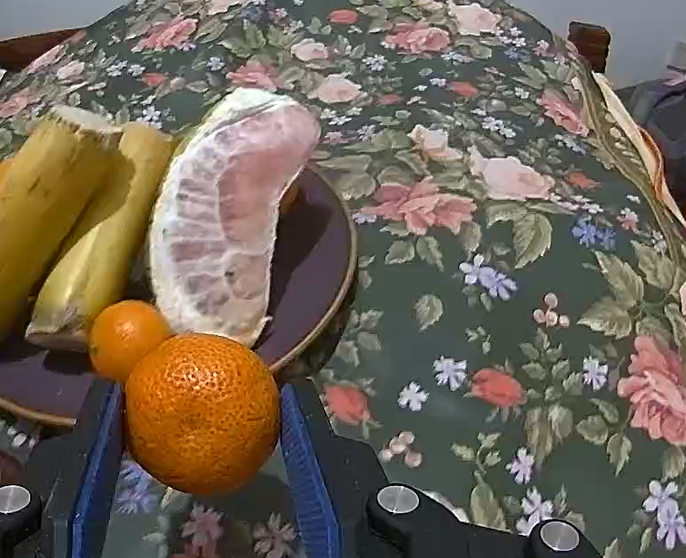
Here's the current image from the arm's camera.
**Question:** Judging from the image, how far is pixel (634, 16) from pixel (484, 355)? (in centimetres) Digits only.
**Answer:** 154.9

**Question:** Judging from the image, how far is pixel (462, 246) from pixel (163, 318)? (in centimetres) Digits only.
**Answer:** 14.8

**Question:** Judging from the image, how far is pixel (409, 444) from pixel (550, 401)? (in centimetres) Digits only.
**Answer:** 6.7

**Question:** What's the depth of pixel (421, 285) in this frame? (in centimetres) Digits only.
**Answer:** 24.5

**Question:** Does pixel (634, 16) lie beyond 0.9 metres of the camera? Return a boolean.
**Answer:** True

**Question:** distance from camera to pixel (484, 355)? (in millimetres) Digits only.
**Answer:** 223

